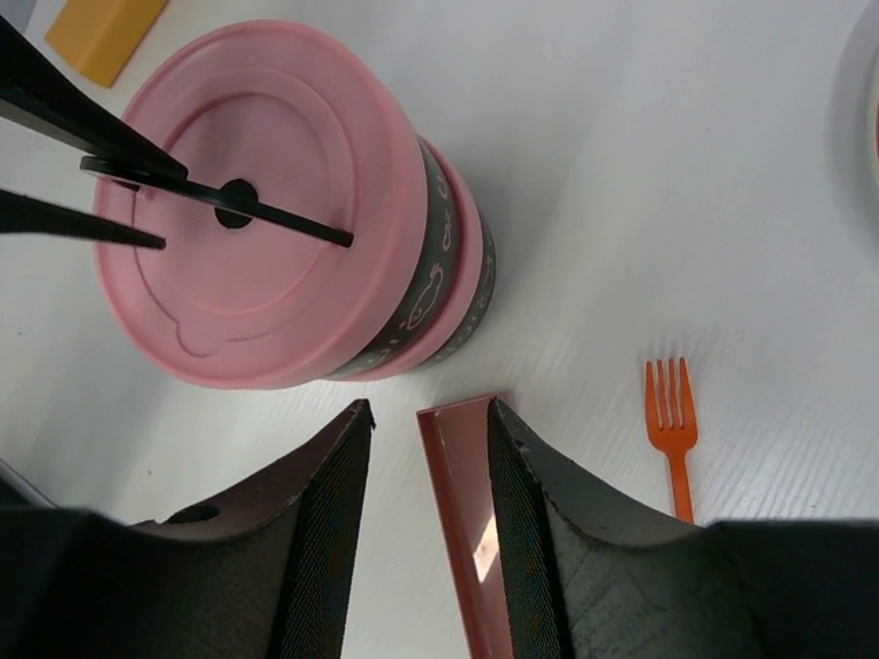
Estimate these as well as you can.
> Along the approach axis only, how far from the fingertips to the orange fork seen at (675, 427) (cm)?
5.3 cm
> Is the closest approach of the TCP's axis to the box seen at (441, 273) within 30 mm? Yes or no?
yes
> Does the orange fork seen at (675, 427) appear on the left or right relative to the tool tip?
right
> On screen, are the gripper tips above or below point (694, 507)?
above
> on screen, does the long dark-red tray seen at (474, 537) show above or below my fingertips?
below
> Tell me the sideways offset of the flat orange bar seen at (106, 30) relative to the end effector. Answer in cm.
left by 22.7 cm
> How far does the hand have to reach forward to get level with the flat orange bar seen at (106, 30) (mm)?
320 mm
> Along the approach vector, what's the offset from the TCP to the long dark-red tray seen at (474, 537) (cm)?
2.1 cm
